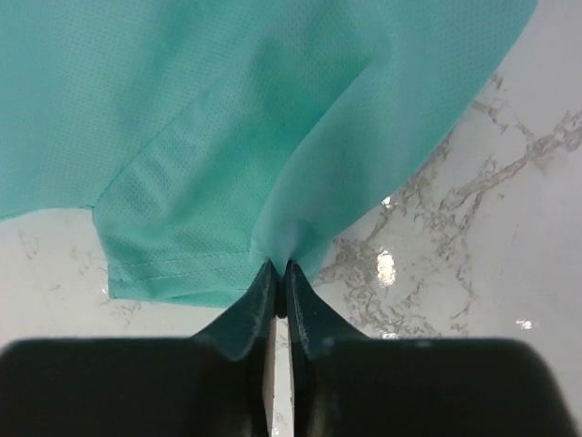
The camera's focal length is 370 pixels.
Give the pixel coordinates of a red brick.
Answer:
I can't answer that: there isn't a red brick in the photo.
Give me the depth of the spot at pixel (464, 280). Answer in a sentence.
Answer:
The spot at pixel (464, 280) sits 15.5 cm from the camera.
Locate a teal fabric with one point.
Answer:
(222, 117)
